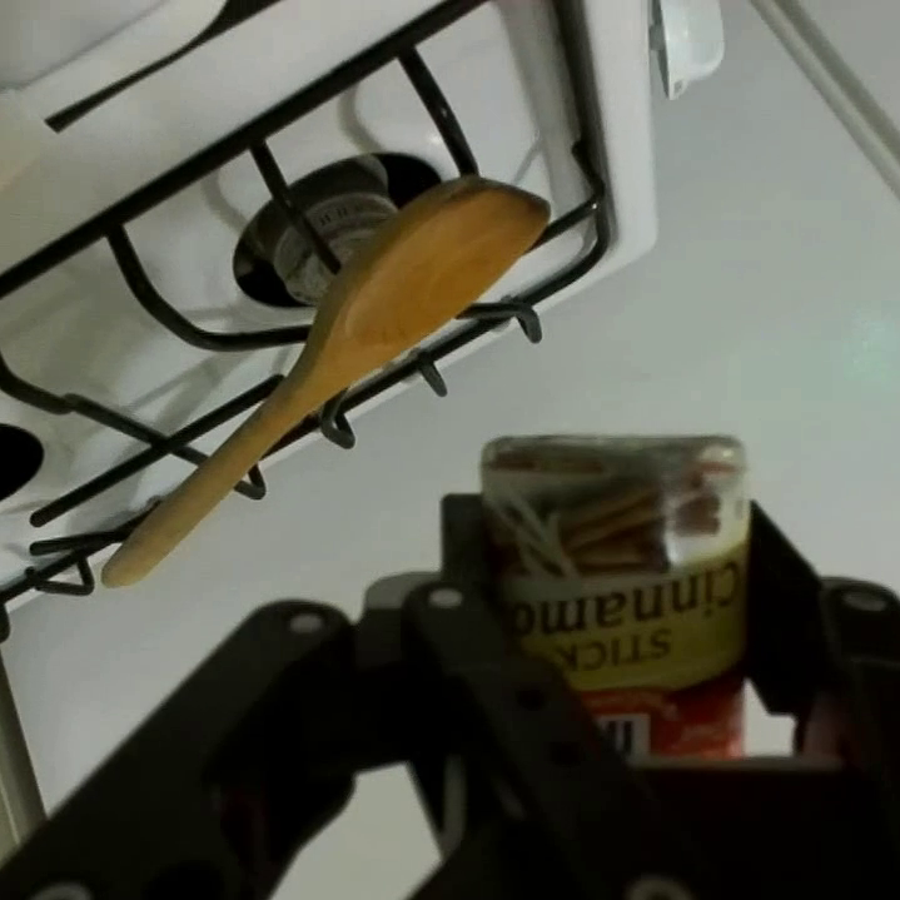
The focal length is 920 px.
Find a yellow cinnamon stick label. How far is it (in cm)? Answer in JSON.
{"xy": [635, 630], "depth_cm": 13.8}
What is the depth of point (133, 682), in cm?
64.4
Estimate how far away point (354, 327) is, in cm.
34.3
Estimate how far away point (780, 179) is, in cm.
53.7
